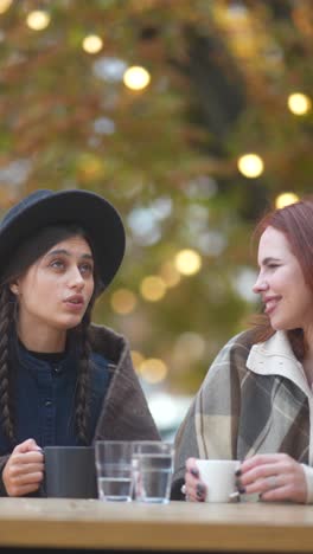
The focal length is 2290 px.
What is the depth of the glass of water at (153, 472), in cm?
466.8
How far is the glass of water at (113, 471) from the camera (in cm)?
469.9
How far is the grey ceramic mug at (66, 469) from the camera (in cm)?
509.5
